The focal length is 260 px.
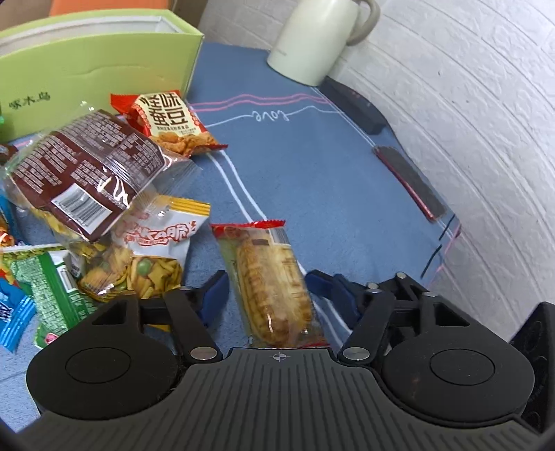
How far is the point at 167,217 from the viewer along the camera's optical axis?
0.455ft

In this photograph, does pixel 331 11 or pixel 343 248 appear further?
pixel 331 11

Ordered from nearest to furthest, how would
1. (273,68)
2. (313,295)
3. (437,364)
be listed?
(437,364)
(313,295)
(273,68)

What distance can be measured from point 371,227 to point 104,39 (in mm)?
324

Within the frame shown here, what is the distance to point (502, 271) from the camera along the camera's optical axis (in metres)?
0.362

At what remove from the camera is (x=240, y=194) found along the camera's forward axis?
0.716 ft

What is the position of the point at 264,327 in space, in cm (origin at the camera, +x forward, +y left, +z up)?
(12.6, 1.0, -5.6)

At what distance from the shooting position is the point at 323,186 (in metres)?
0.275

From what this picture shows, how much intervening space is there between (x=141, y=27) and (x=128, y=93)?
16.3cm

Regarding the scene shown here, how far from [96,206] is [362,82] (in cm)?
54.2

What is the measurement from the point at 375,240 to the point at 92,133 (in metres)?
0.264

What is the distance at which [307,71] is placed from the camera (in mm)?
453

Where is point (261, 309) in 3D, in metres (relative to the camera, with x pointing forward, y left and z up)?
(0.128, 0.011, -0.047)

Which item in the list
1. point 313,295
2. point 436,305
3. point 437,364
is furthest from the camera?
point 313,295

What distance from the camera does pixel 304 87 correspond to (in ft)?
1.517

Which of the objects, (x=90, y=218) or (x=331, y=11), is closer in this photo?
(x=90, y=218)

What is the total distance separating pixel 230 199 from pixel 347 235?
0.115 m

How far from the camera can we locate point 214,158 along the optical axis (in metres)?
0.232

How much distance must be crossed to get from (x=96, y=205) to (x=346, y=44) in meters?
0.488

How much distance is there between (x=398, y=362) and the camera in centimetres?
5.5

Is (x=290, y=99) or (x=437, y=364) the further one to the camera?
(x=290, y=99)

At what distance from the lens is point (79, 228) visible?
94 millimetres

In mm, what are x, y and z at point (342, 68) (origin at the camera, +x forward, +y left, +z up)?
(500, -134, 340)
